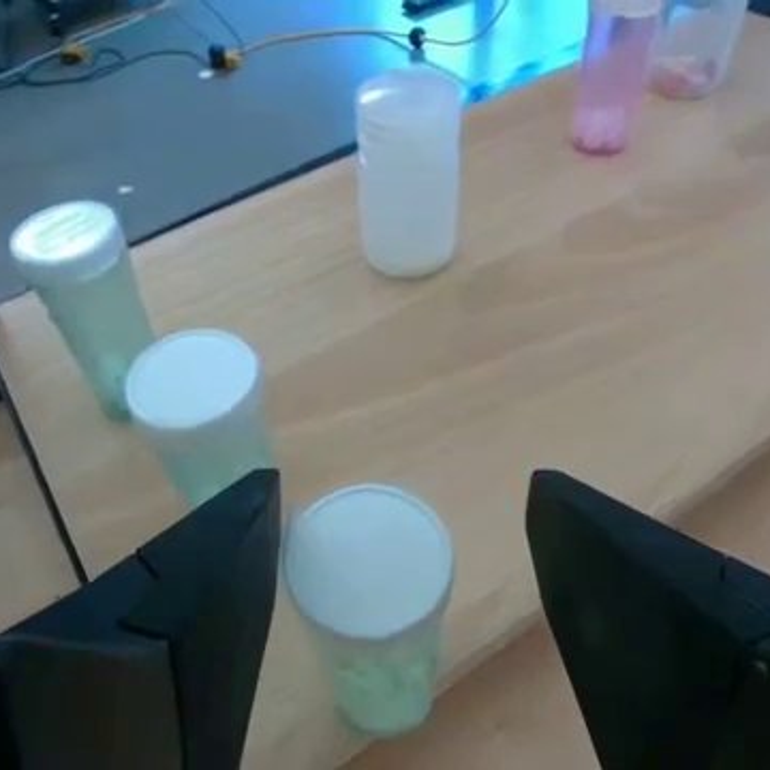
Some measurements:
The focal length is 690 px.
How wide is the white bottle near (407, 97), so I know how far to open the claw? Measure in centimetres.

About 3.2 cm.

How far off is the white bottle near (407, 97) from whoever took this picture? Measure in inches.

About 8.2 in.

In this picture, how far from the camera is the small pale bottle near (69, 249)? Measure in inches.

About 6.8 in.

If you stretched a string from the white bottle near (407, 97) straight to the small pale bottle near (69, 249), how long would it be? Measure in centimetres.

About 11.0 cm.

